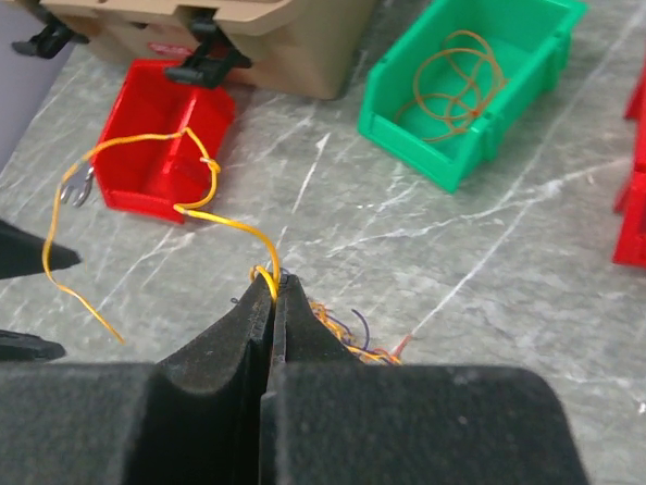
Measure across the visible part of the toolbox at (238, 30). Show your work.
Real size ≈ 39.0 cm
Edge pixels: (42, 30), (362, 30)
Size in pixels = 362 − 42 = 320 px
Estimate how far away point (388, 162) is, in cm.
49.0
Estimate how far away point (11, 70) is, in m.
0.741
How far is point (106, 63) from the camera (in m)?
0.725
